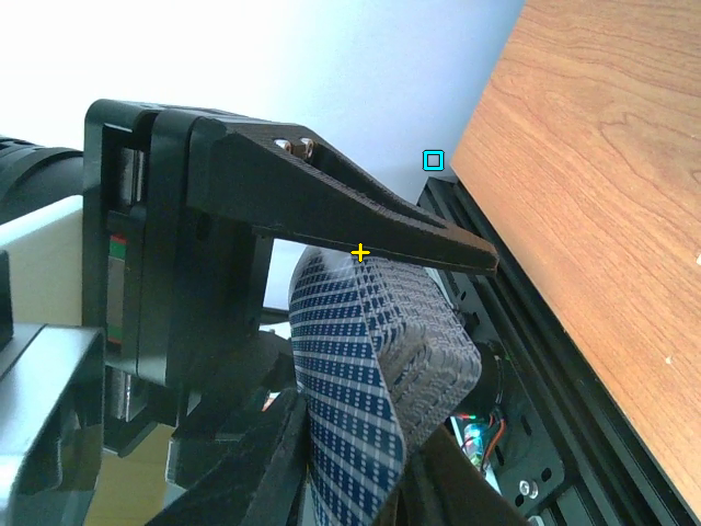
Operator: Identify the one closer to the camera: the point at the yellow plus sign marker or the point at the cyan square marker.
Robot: the point at the yellow plus sign marker
